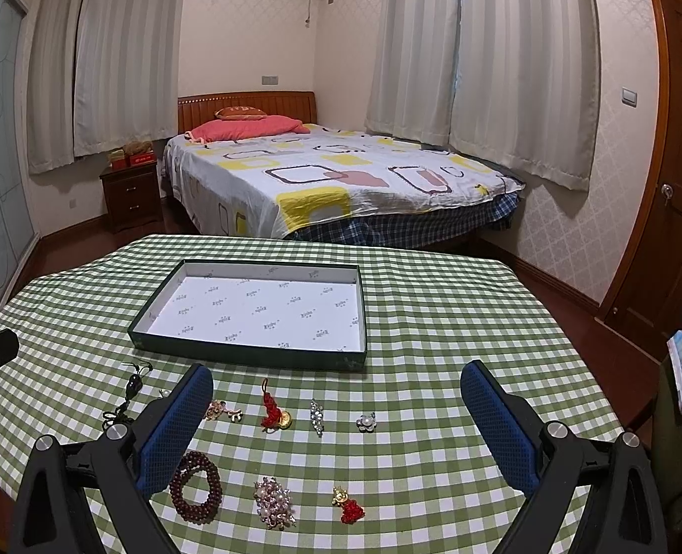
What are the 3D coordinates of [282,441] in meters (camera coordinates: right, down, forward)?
(-0.060, 0.170, 0.279)

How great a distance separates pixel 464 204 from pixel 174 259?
43.04 inches

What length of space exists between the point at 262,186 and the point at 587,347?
5.194ft

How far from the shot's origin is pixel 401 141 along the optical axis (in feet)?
6.392

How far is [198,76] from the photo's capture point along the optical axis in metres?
2.006

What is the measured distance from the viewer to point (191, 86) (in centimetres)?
201.1

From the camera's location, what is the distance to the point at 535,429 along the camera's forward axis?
0.067m

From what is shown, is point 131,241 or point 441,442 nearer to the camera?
point 441,442

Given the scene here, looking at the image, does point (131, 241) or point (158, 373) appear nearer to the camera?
point (158, 373)

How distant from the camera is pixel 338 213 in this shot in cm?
82.4

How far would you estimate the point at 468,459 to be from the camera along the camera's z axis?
261 millimetres

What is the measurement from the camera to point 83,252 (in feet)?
5.188

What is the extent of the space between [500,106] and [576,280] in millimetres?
1062

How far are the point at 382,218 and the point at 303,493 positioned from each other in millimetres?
817

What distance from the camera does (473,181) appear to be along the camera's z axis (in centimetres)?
130.3

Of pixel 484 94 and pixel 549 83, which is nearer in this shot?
pixel 549 83

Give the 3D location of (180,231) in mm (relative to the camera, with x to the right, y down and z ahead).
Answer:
(-1100, -319, 1885)

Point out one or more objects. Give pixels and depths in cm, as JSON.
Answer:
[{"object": "bed", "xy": [333, 182], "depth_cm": 87.8}, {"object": "red tassel charm", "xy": [274, 411], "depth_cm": 30.1}]
